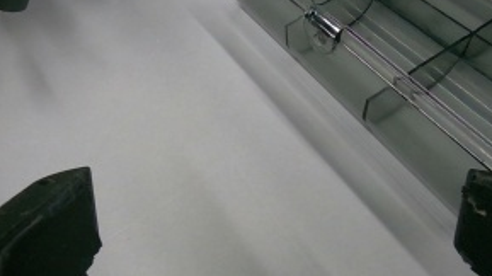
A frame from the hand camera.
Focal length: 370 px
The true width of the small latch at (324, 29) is 0.013 m.
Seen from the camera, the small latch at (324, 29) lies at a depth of 0.152 m.
